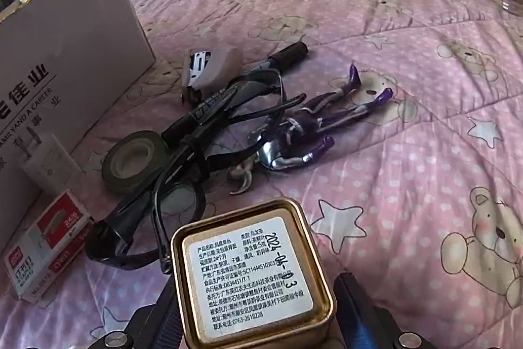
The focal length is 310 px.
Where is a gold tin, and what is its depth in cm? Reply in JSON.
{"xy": [256, 300], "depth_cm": 9.1}
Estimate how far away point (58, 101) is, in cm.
19.3
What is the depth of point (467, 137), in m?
0.165
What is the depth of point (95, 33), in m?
0.199
